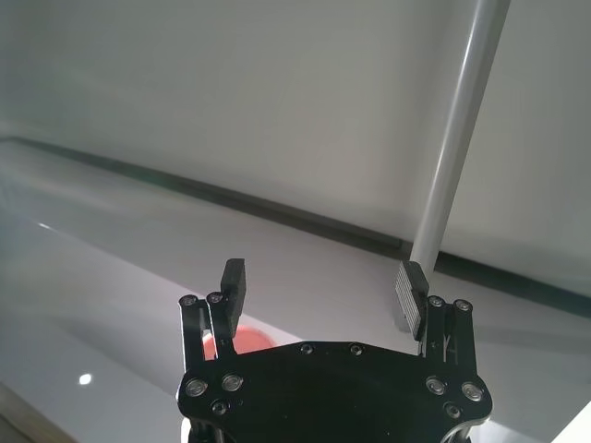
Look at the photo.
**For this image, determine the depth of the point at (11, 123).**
The z-distance from the camera to the point at (11, 123) is 156.2 cm.

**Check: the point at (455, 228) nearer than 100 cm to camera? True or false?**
True

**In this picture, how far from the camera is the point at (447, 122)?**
The range from the camera to the point at (447, 122) is 57.3 cm.

